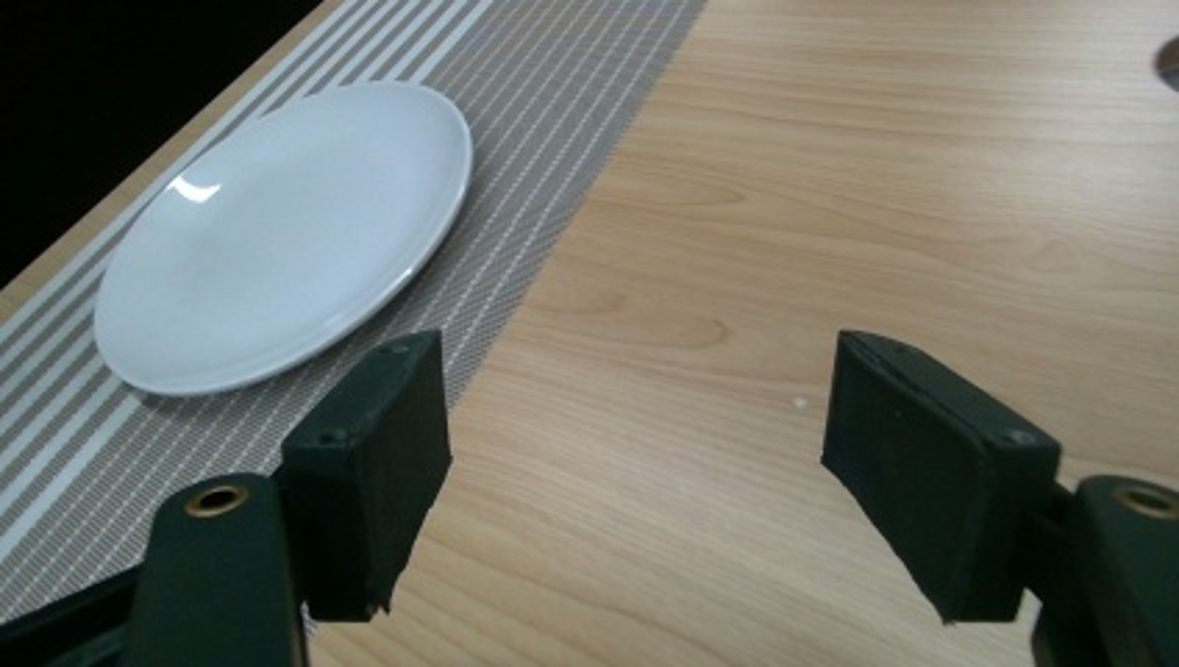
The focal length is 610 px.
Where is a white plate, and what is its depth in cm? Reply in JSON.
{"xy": [296, 226], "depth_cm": 31.6}
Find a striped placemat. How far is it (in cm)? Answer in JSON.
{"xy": [546, 65], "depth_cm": 33.8}
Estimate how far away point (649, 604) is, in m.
0.169
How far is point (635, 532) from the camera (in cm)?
18.1
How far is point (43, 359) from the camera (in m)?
0.311
